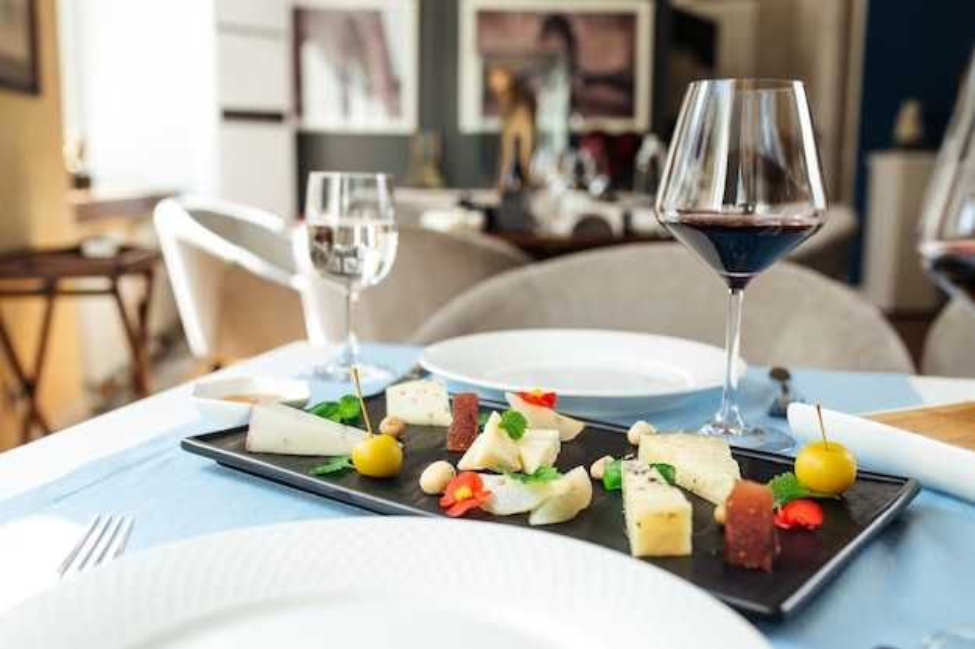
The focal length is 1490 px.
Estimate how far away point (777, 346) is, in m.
1.582
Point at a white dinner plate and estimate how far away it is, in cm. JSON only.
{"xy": [583, 366], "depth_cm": 118.2}
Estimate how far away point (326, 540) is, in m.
0.715
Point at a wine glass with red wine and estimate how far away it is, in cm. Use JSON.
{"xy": [742, 201], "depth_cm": 97.6}
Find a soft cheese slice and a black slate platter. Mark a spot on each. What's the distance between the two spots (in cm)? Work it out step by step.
Soft cheese slice: pixel (298, 431), depth ≈ 86.8 cm
Black slate platter: pixel (606, 508), depth ≈ 79.0 cm
Gap across the image ≈ 17.7 cm
Depth gap = 86.8 − 79.0 = 7.8 cm
Total distance = √(gap across the image² + depth gap²) = √(17.7² + 7.8²) = 19.3 cm
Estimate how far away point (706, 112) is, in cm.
96.7
